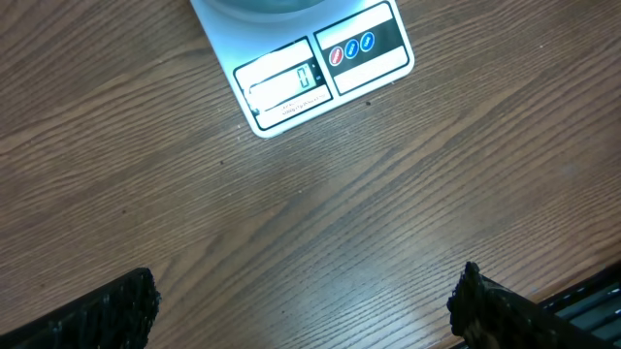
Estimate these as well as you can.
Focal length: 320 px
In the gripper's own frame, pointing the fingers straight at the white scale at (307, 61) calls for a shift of 0.3 cm left and 4.2 cm up.
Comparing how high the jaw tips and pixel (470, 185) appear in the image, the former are lower.
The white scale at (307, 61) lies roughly 20.9 cm from the fingertips.
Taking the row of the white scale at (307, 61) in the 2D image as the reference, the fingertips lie below it.
